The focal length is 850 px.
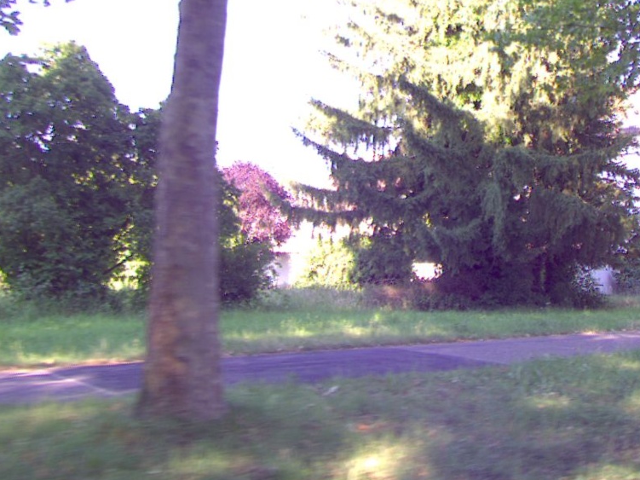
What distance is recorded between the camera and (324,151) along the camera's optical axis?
94.6ft

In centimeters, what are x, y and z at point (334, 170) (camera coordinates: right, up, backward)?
(52, 230, -2907)

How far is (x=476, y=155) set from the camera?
29.4 metres

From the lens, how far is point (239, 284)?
25300 mm

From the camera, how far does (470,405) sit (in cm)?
697

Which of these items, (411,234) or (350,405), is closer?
(350,405)

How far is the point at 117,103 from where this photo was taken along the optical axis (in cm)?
2582

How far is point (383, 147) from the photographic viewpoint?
103ft

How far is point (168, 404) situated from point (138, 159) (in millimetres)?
20507

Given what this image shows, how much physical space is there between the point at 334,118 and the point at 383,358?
19472 millimetres

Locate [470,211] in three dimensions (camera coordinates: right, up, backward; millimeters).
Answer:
(5277, 944, -29345)

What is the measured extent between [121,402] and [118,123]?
19.9 m

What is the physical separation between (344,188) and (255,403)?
22.3 metres

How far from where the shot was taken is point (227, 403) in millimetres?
6367

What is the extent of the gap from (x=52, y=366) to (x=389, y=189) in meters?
20.6

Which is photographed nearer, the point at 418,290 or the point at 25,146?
the point at 25,146

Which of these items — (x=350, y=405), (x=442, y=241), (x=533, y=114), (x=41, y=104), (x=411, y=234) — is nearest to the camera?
(x=350, y=405)

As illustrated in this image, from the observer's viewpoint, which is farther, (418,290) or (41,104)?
(418,290)

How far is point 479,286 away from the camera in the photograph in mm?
30702

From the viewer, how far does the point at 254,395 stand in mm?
6768

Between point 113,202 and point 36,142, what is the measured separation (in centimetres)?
425

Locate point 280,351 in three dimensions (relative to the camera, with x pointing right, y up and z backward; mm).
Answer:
(-540, -1518, -11921)

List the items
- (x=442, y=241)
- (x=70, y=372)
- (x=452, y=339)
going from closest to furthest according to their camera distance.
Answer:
1. (x=70, y=372)
2. (x=452, y=339)
3. (x=442, y=241)
